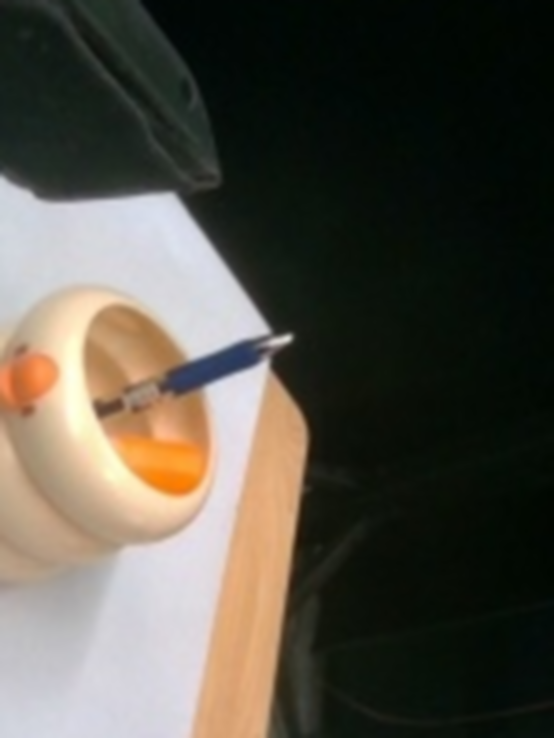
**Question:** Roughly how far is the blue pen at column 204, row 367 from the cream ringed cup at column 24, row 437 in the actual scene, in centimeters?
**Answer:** 9

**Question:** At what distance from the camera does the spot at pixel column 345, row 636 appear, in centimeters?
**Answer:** 159

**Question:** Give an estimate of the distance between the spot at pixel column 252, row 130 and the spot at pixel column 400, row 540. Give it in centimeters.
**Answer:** 85

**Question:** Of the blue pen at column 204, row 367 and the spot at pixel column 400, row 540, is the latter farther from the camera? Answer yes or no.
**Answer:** Yes

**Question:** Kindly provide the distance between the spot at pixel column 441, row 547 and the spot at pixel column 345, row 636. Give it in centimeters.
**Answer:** 26

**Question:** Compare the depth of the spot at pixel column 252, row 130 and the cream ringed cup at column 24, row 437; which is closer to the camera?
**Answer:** cream ringed cup at column 24, row 437

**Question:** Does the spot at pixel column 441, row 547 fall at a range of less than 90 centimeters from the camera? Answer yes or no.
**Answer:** No

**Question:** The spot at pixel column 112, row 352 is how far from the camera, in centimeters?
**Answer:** 35

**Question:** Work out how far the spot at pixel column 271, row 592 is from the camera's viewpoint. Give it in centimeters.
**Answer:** 57

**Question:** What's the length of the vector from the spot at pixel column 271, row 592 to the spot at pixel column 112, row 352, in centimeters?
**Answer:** 29

